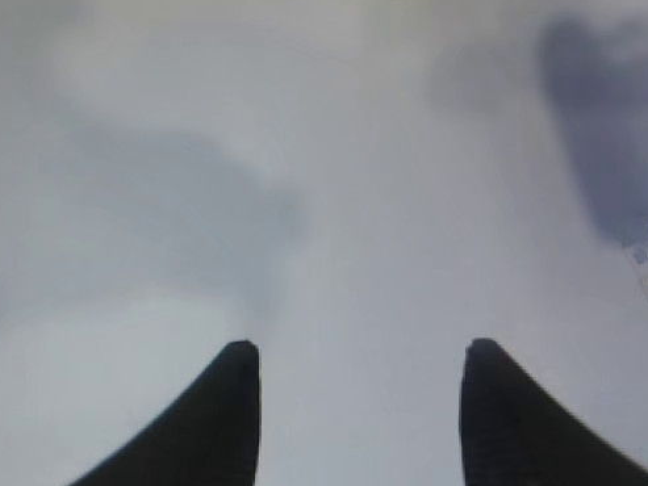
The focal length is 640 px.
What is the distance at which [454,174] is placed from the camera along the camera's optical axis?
25.5 centimetres

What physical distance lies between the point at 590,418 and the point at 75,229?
21.7cm

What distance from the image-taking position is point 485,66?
253 millimetres

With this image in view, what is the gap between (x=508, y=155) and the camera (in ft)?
0.835

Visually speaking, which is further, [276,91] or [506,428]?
[276,91]

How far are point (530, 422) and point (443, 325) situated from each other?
17.1 cm

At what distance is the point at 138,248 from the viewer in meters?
0.257

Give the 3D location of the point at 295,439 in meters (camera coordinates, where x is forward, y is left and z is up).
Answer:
(0.262, 0.011, -0.078)

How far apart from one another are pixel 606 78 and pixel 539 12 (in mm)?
37

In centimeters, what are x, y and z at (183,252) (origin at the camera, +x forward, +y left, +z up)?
(25.7, 5.5, -0.4)

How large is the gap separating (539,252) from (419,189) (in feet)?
0.178

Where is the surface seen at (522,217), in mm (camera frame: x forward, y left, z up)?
(256, -79, 10)

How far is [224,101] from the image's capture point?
0.833 feet

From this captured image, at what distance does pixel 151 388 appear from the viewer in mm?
260

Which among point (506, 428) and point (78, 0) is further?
point (78, 0)

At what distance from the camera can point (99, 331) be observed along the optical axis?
25.9 centimetres

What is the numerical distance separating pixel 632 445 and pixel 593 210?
0.315 feet

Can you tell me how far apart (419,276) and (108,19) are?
158 millimetres

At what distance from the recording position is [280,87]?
0.254 m

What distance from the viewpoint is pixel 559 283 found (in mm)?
257

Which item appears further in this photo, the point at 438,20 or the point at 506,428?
the point at 438,20
